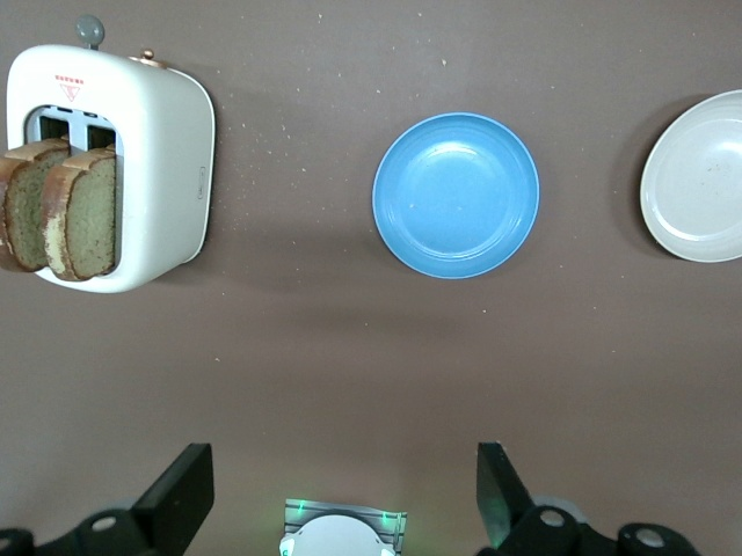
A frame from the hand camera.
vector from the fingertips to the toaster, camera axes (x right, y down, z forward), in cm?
(-22.5, -22.1, 22.0)

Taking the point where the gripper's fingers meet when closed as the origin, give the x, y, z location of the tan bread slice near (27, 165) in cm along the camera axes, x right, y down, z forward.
(-26.8, -15.7, 19.2)

